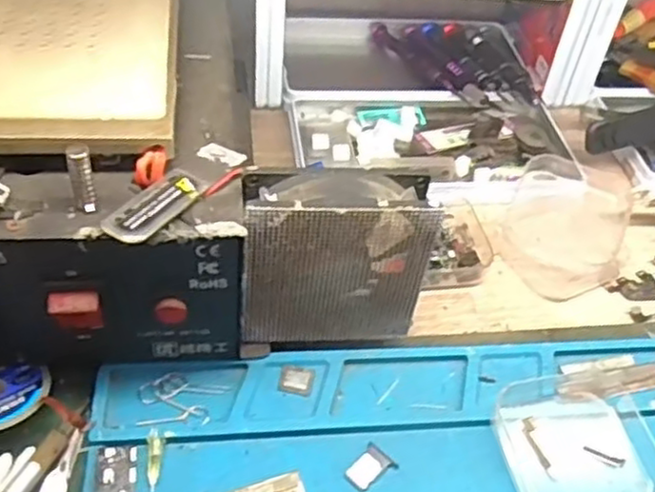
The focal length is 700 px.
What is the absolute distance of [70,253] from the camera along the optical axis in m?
0.256

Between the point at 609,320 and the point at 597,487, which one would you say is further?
the point at 609,320

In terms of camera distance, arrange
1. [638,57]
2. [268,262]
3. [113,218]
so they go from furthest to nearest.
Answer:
[638,57] → [268,262] → [113,218]

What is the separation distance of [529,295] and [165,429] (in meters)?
0.199

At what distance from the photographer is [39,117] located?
270mm

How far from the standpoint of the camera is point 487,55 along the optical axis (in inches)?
20.02

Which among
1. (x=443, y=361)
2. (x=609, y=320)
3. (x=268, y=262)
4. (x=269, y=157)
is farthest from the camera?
(x=269, y=157)

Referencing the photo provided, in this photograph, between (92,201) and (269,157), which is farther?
(269,157)

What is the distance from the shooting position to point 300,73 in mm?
538

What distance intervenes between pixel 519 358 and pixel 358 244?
0.105 m

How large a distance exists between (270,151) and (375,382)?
0.588ft

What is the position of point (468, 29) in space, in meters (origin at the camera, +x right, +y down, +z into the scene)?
(0.110, -0.167, 0.542)

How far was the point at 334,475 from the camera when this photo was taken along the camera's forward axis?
281 millimetres

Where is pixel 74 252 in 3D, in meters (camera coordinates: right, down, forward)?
(-0.092, 0.002, 0.256)

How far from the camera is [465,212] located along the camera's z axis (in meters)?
0.403

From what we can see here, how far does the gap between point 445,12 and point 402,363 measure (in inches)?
13.15

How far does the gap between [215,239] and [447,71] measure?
28.6 centimetres

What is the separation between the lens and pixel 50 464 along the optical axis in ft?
0.900

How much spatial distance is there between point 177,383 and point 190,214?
0.279ft

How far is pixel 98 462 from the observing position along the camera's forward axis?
27.6cm

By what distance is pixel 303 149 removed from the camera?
43.1cm

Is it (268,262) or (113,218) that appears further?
(268,262)

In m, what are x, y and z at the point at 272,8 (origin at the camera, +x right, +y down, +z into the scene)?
(-0.033, -0.142, 0.418)
